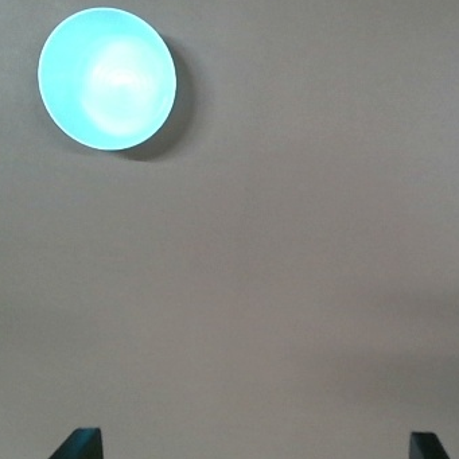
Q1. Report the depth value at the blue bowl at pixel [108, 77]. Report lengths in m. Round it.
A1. Its depth is about 0.49 metres.

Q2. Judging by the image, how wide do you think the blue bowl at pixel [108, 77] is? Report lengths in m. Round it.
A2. My estimate is 0.12 metres.

